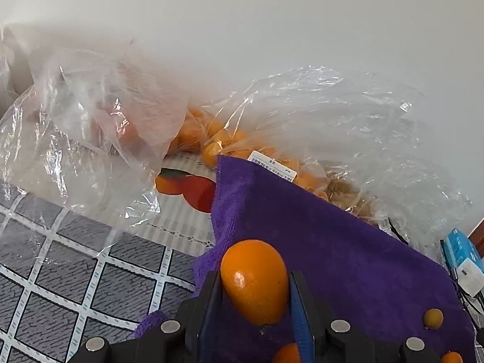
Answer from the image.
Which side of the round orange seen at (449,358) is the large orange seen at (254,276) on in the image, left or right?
left

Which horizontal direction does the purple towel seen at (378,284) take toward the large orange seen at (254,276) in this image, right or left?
left

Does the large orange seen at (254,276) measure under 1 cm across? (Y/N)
N

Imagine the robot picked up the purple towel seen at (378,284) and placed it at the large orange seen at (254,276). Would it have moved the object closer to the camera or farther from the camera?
closer

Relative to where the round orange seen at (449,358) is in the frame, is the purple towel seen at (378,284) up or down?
up

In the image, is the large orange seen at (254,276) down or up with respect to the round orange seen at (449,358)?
up

